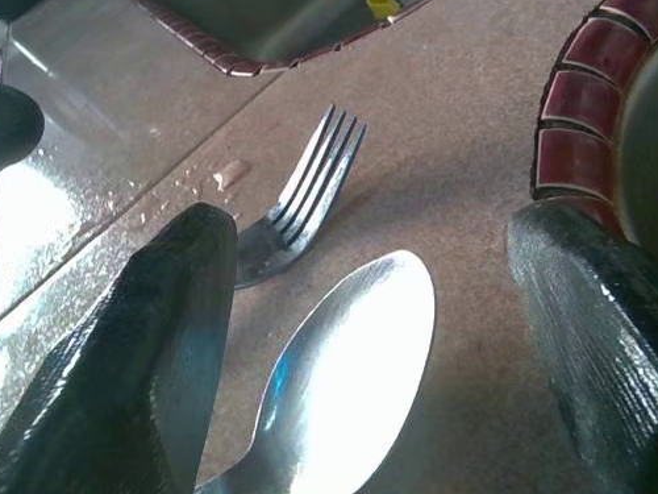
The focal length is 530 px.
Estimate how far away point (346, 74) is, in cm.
19.1
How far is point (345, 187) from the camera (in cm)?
15.0
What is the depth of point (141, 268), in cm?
7.6
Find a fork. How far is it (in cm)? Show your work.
Location: (282, 235)
Edge pixels: (241, 288), (357, 123)
Size in the image = √((357 − 241)² + (288 − 123)²) = 202 px
Real size ≈ 5.5 cm
Depth = focal length × real size / size in the image = 530 × 5.5 / 202 = 14.4 cm
